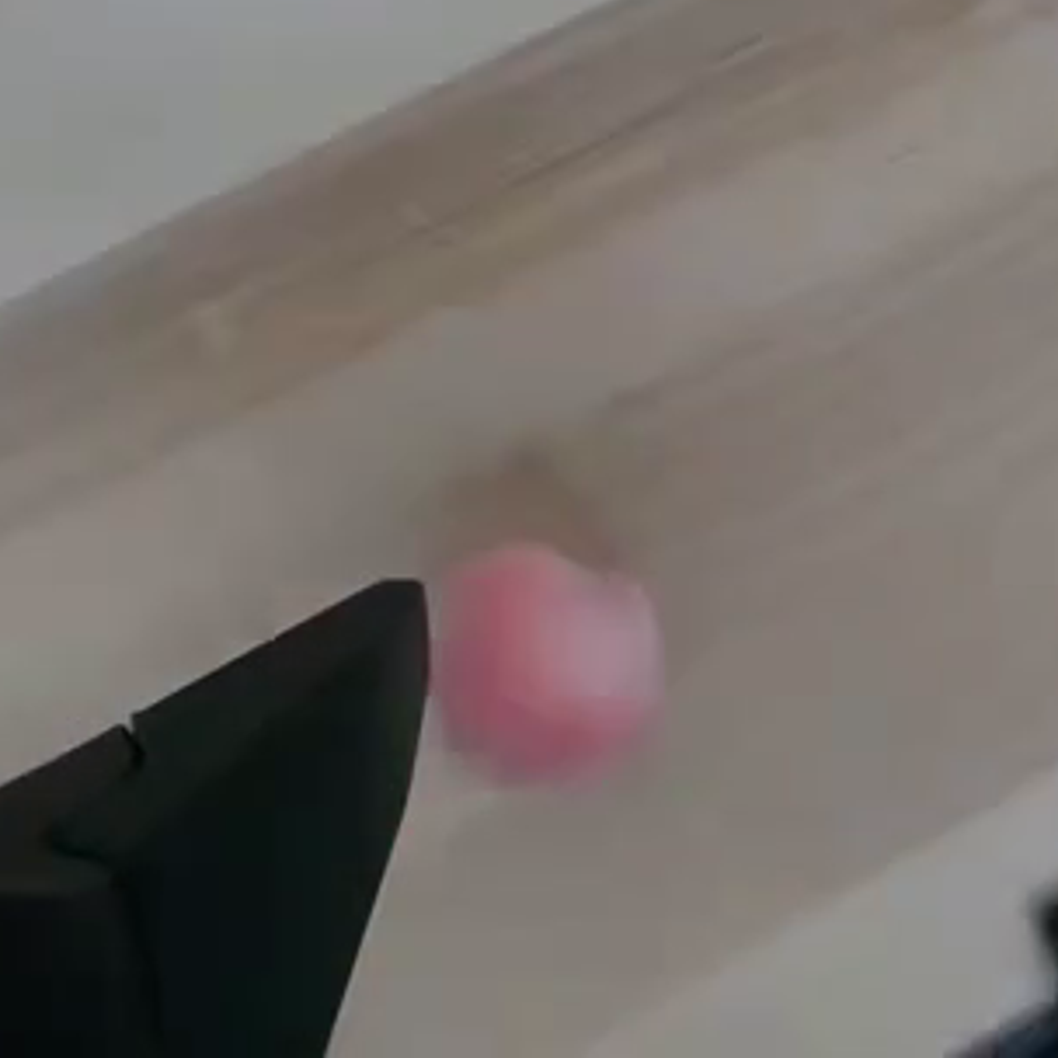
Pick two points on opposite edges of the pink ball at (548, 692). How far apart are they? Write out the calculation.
Physical size: about 3.2 cm
Edge pixels: (543, 543), (552, 779)
Size in pixels = sqrt((552 - 543)^2 + (779 - 543)^2) = 236 px
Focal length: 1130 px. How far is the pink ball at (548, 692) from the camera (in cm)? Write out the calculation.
Depth = focal length * physical size / size in pixels = 1130 * 3.2 / 236 = 15.3 cm
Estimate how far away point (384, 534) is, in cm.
16.0
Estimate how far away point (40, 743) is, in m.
0.158
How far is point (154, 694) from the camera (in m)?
0.160
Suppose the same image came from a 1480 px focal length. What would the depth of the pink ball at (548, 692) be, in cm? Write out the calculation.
Depth = focal length * physical size / size in pixels = 1480 * 3.2 / 236 = 20.1 cm
